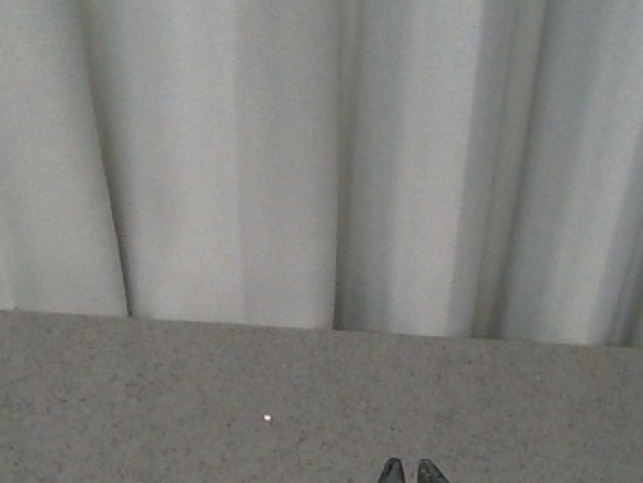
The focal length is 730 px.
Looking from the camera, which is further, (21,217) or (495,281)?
(495,281)

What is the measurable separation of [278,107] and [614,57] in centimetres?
23.5

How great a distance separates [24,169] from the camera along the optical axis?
0.545 m

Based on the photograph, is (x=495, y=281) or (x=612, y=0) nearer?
(x=612, y=0)

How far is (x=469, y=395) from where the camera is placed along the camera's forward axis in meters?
0.533

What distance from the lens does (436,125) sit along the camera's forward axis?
0.536 meters

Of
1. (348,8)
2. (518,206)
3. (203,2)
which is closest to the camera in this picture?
(203,2)

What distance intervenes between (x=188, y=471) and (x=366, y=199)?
25.6cm

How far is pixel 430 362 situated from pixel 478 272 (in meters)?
0.093

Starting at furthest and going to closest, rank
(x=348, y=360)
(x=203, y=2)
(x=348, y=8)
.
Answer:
1. (x=348, y=360)
2. (x=348, y=8)
3. (x=203, y=2)

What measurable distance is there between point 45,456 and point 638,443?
402mm

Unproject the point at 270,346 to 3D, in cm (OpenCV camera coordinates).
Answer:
(-4.0, 8.4, 58.2)

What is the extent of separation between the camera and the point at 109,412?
51.0 centimetres

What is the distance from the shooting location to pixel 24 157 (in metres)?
0.540

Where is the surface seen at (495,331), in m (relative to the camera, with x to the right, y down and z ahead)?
(0.159, 0.083, 0.663)

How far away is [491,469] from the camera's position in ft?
1.526

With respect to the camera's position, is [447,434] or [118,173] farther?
[118,173]

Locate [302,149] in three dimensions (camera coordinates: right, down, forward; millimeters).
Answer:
(-14, -66, 548)

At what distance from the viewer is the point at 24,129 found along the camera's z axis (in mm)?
528

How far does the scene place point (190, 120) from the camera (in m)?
0.540

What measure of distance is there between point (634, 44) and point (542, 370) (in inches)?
9.59

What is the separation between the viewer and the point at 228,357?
0.568m

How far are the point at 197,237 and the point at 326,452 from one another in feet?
0.685
